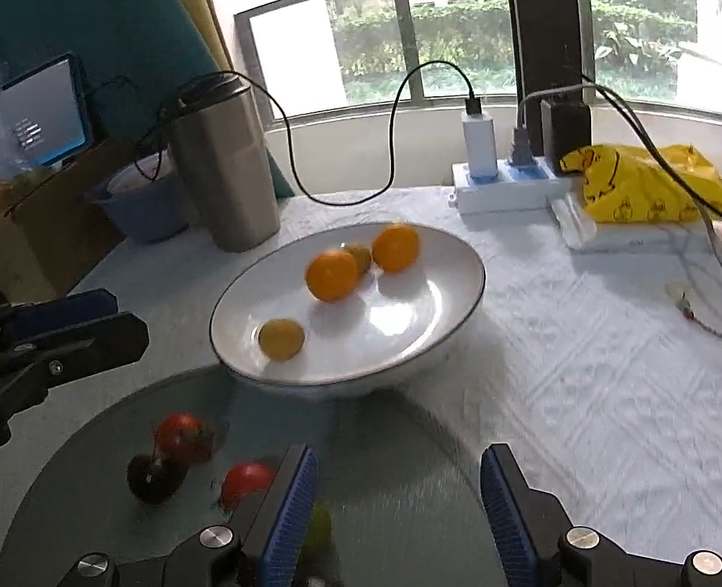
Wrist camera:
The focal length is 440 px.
Query: Of the point at column 388, row 322 and the point at column 693, row 498, which one is farther from the camera?
Result: point at column 388, row 322
Query: How far does the point at column 471, row 56 lie from the point of view of this shot in cm? Digits only.
Result: 168.0
Query: Of the two, the point at column 597, row 396 and the point at column 61, row 418, which is closest to the camera?
Result: point at column 597, row 396
Query: Please report the distance between the lens and the point at column 56, row 516. [cm] Digits only.
Result: 19.7
Query: Is the point at column 565, row 317 nearer than 43 cm to the camera or not? Reply YES or NO.
Result: YES
